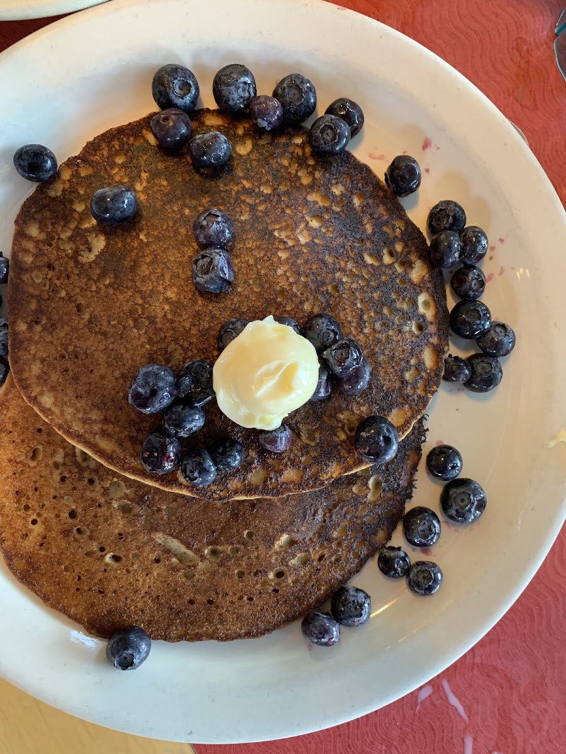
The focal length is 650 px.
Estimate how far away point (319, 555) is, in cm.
25.9
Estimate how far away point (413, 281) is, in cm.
25.8
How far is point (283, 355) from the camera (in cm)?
21.5
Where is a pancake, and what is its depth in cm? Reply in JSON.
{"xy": [174, 325], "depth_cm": 23.7}
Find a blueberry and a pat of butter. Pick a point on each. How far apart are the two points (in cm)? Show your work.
Blueberry: at (152, 389), depth ≈ 22.0 cm
Pat of butter: at (265, 374), depth ≈ 21.3 cm
Gap across the image ≈ 3.8 cm
Depth gap = 22.0 - 21.3 = 0.7 cm
Straight-line distance = √(gap across the image² + depth gap²) = √(3.8² + 0.7²) = 3.9 cm
